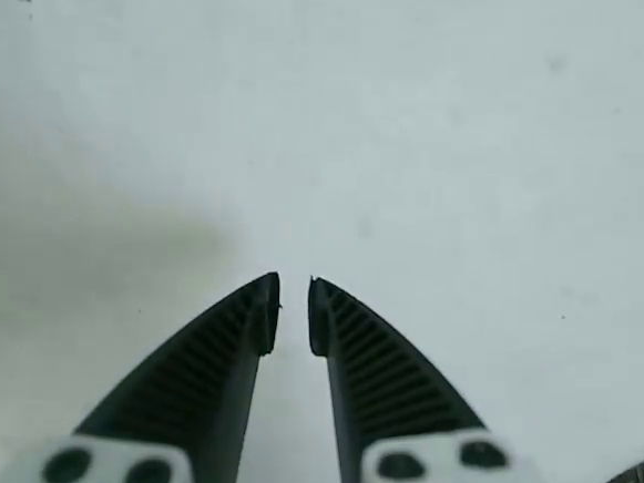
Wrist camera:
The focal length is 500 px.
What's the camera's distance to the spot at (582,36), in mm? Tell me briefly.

Looks like 163 mm.

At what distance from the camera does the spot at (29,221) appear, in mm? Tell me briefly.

144 mm, roughly.

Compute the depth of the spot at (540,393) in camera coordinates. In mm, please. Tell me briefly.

Around 204 mm.

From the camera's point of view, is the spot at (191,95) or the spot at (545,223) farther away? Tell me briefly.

The spot at (545,223) is the more distant one.

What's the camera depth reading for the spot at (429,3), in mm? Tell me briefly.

Maybe 151 mm.

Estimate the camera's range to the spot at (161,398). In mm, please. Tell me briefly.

The camera is 90 mm from the spot at (161,398).

